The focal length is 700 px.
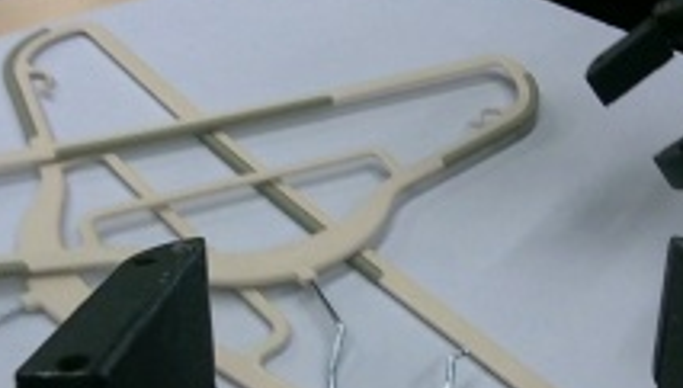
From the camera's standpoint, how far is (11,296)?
0.926 feet

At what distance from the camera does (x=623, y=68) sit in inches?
12.75

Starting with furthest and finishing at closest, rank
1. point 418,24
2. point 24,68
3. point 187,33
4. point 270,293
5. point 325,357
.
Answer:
point 418,24, point 187,33, point 24,68, point 270,293, point 325,357

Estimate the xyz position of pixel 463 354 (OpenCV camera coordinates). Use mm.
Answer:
(50, 65, 278)

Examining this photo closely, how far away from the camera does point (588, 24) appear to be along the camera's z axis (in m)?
0.554

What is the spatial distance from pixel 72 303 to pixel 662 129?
0.359 m

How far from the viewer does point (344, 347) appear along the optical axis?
0.276 meters

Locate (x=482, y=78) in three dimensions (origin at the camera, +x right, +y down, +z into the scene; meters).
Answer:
(0.094, -0.076, 0.463)

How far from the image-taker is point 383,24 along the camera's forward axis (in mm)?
513

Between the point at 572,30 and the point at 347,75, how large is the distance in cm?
20.3

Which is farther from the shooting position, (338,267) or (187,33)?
(187,33)

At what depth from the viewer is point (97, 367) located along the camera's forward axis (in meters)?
0.069

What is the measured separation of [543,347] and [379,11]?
1.054 feet

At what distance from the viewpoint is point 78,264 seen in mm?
294

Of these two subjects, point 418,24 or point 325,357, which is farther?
point 418,24

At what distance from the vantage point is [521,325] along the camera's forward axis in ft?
0.964

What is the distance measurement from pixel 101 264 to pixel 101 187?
5.7 cm

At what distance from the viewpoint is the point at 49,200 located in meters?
0.326

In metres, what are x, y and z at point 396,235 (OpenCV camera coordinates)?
(0.026, 0.020, 0.333)

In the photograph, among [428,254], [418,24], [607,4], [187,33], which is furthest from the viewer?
[607,4]

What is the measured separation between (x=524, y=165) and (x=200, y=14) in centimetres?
25.1

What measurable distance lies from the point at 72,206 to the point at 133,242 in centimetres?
3.9
